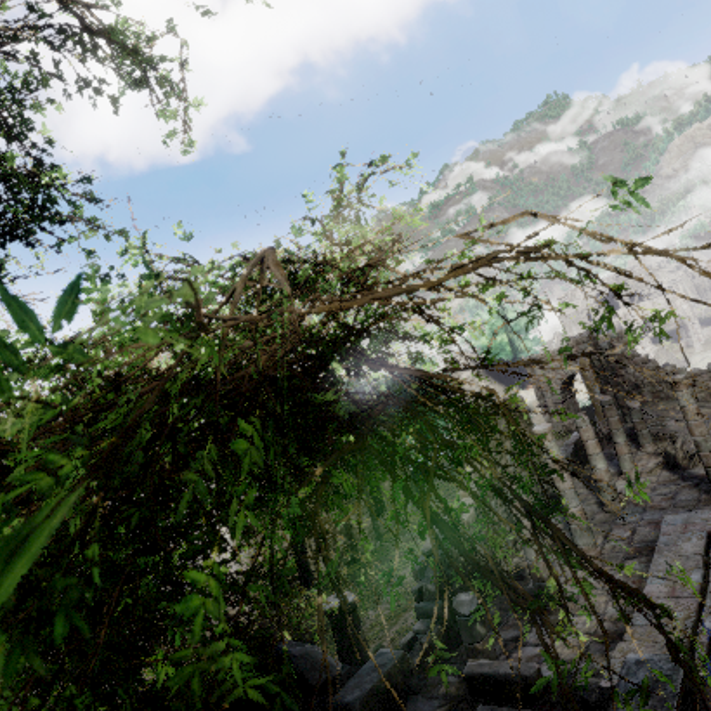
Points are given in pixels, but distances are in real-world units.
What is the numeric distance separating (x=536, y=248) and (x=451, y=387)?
59 cm

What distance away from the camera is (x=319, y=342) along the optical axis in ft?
6.54

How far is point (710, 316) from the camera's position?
71.0m

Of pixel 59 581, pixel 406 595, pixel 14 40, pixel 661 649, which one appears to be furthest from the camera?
pixel 406 595

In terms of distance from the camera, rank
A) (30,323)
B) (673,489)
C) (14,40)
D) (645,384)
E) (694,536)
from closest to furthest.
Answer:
(30,323)
(14,40)
(694,536)
(673,489)
(645,384)

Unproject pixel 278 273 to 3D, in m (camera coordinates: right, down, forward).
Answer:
(-0.18, -0.20, 1.30)

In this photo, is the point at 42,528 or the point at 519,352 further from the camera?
the point at 519,352

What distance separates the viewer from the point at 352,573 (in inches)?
1142

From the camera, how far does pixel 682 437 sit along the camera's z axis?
2444 cm

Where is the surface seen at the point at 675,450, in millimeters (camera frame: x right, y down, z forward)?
(13255, 3740, 23571)

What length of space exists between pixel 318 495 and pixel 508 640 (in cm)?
1500

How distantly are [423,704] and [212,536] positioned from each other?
4.95 m

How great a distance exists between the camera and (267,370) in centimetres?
166

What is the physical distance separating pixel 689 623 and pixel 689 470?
11.1 m

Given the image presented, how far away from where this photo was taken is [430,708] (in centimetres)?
513

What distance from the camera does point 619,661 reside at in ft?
39.1

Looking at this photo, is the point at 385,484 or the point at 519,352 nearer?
the point at 385,484

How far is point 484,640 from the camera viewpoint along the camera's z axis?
12.2 metres

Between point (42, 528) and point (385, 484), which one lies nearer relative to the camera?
point (42, 528)

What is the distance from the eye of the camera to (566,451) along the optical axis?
25856mm

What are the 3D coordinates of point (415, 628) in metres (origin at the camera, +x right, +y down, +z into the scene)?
(1.55, 6.89, 15.35)

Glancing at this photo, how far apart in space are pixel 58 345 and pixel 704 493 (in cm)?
2247

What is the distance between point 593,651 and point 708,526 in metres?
5.66
